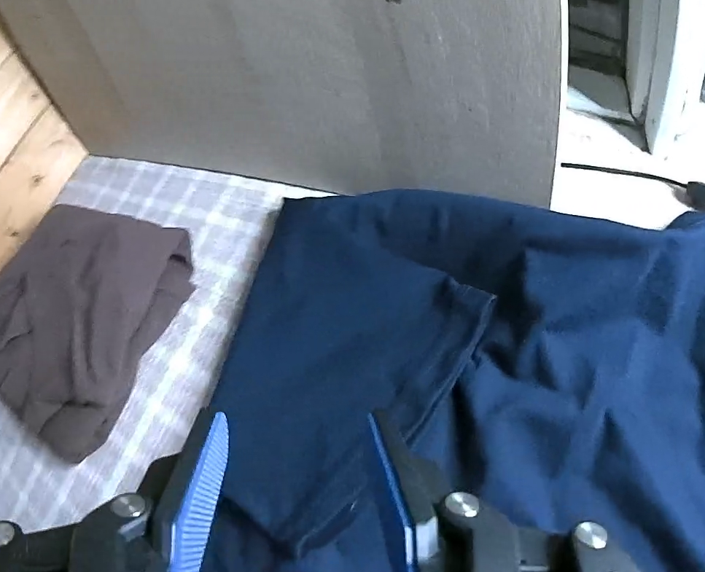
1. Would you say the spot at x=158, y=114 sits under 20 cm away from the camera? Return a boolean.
False
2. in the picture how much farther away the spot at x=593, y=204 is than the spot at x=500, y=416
4.9 cm.
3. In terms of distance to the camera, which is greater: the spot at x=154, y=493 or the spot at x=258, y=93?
The spot at x=258, y=93.
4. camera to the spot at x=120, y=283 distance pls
30.1 cm.
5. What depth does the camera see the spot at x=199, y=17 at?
24.6 cm.
